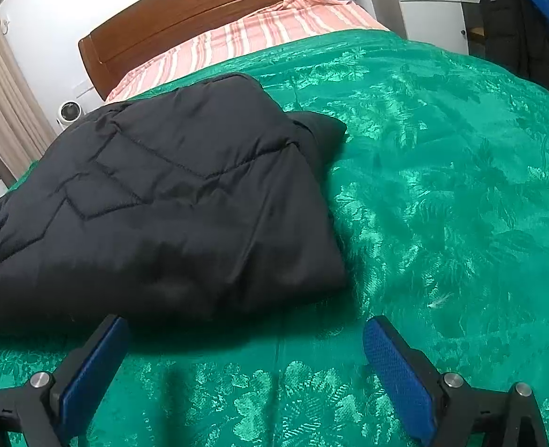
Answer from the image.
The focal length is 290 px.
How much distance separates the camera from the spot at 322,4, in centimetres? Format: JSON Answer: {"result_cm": 127.3}
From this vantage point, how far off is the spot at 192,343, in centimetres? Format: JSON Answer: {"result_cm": 13.5}
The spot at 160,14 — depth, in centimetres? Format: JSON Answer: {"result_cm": 138.8}
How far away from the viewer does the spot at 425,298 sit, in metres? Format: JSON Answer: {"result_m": 0.108}
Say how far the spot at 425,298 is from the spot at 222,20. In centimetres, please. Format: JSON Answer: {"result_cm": 186.7}
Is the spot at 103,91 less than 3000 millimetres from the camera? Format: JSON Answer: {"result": true}
